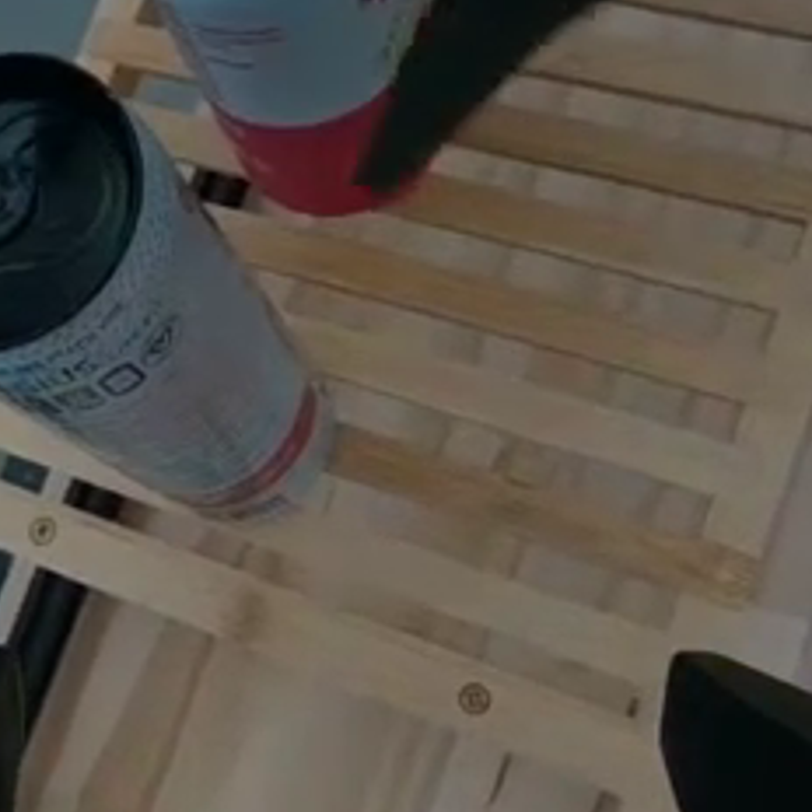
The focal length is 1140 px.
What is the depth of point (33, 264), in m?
0.189
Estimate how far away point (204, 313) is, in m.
0.208
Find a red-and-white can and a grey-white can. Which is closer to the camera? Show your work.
Red-and-white can: at (281, 36), depth ~ 25.3 cm
Grey-white can: at (85, 281), depth ~ 18.7 cm
Depths: 18.7 < 25.3
Answer: grey-white can
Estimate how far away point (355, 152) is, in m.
0.302
